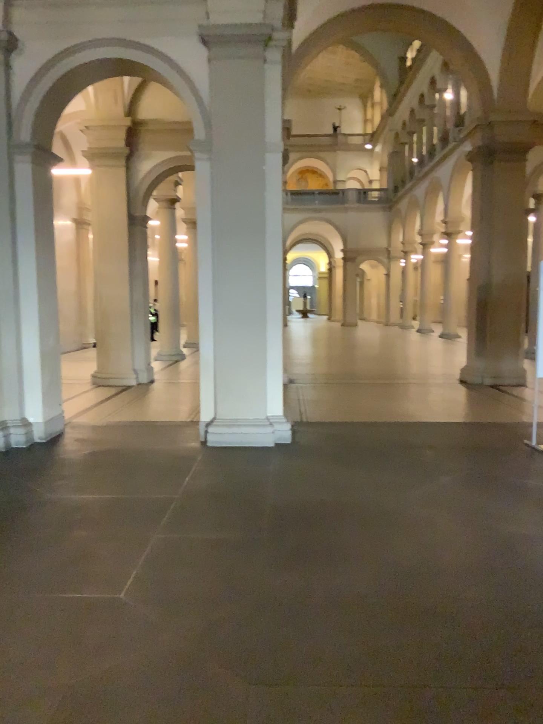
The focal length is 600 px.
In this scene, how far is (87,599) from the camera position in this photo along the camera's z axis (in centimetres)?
306

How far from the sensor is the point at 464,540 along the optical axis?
12.4 ft

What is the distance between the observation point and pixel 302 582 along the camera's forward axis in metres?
3.23

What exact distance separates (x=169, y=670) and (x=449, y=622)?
1.32 m

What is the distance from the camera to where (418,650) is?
262 cm

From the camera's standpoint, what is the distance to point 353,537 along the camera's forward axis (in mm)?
3844

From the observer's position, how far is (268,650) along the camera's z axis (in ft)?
8.58

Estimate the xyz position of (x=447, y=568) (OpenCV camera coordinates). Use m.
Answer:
(1.00, 1.22, 3.39)

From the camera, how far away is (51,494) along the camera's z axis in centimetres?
465

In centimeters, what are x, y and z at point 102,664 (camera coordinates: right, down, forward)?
(-71, 131, 252)

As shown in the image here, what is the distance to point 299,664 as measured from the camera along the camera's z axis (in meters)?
2.52

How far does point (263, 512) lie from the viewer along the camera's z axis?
4.32m

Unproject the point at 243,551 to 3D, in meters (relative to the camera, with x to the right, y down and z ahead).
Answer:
(-0.17, 1.20, 3.64)

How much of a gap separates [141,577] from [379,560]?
137 centimetres
